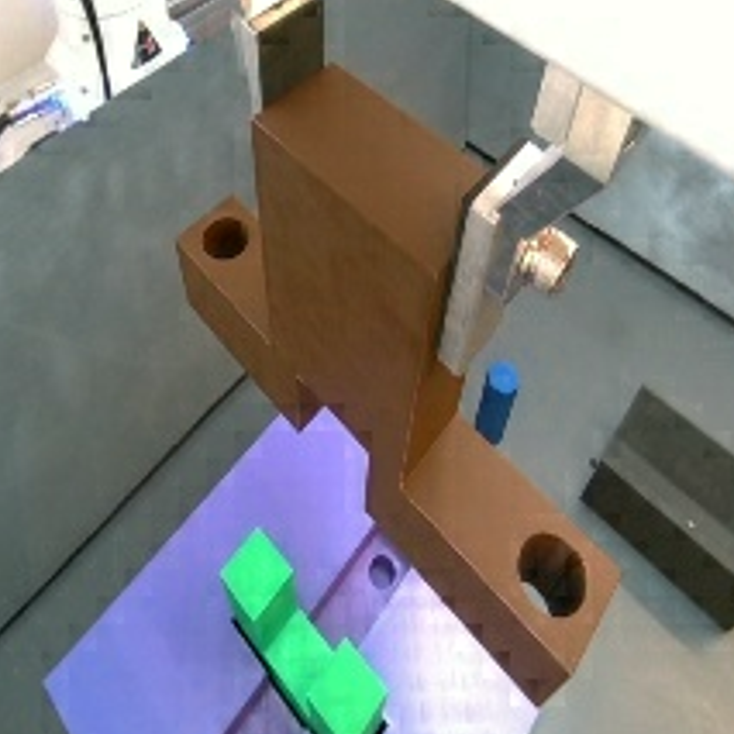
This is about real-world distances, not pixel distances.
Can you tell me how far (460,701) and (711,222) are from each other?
44.5 centimetres

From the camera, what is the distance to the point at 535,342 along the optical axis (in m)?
0.531

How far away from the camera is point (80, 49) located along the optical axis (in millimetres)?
524

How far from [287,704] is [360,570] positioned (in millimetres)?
81

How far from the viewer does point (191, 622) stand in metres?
0.342

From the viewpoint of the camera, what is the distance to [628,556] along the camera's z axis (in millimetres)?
433

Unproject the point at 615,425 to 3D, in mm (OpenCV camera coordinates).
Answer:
(219, 39, 490)

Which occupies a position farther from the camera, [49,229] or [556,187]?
[49,229]

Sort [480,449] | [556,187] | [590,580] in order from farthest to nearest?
[480,449], [590,580], [556,187]

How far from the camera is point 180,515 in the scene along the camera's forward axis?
0.431 meters

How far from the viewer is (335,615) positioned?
1.210 ft

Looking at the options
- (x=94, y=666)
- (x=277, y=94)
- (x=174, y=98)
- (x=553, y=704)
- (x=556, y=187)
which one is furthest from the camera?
(x=174, y=98)

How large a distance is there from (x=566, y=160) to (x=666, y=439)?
42.4 cm

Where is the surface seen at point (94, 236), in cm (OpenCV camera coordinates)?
(-21.3, -7.7, 40.7)

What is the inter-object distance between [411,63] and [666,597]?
461 mm

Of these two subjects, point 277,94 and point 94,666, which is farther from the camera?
point 94,666

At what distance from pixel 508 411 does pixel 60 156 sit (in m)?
0.362

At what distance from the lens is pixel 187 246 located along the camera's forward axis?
0.227 metres

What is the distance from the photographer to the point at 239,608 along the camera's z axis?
11.92 inches

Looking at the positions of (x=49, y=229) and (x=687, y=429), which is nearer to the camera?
(x=49, y=229)

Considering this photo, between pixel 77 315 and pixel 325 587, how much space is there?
9.61 inches

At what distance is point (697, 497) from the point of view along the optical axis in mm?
449

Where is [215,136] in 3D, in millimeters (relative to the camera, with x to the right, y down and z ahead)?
(-135, -154, 469)
